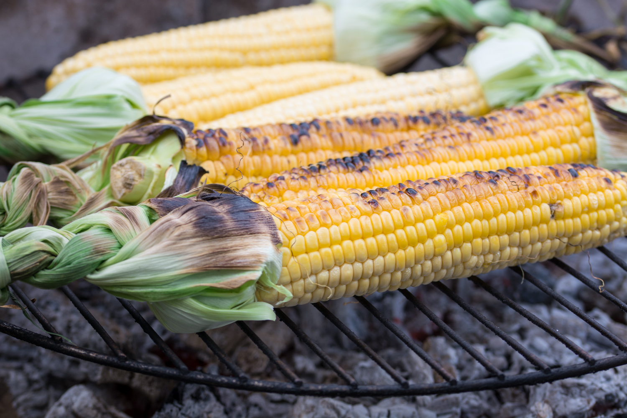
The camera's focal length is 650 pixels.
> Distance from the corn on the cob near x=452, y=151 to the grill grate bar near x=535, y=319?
Roughly 85 millimetres
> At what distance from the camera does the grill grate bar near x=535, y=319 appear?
Roughly 273 millimetres
